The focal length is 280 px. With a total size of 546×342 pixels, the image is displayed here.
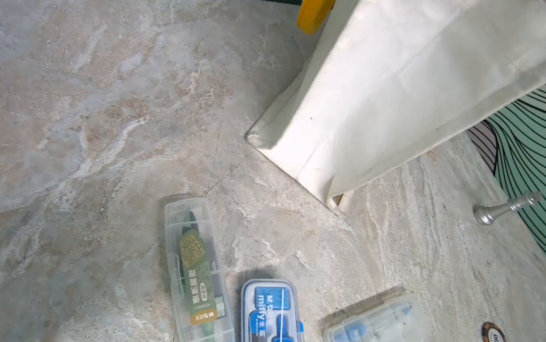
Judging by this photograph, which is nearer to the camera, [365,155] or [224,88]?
[365,155]

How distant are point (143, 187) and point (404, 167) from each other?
0.373 metres

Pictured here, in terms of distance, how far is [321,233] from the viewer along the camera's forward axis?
1.034 ft

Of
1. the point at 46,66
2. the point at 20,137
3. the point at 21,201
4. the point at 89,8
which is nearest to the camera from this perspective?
the point at 21,201

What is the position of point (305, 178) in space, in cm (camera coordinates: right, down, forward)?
(3.6, 1.0, 33.3)

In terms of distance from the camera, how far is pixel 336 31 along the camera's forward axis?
231 mm

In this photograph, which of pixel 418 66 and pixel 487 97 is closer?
pixel 487 97

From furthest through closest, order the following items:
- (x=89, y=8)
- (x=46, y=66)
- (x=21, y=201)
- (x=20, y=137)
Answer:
(x=89, y=8), (x=46, y=66), (x=20, y=137), (x=21, y=201)

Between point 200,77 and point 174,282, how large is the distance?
0.231 meters

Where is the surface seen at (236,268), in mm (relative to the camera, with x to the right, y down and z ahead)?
(-36, 88, 256)

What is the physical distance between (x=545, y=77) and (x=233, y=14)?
368mm

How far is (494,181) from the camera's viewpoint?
1.775ft

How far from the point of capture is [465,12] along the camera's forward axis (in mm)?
208

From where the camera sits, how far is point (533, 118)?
1.834 feet

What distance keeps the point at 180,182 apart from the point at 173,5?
0.247 m

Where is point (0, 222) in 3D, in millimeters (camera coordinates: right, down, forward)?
(-209, 36, 194)

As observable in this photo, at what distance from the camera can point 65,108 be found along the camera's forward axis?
0.841 feet

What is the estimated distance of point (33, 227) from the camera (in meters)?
0.201

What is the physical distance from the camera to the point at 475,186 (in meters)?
0.505

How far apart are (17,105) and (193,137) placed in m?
0.157

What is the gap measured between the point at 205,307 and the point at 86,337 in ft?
0.285

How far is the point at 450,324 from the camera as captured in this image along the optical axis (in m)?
0.336

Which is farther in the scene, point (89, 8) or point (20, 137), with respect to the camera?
point (89, 8)
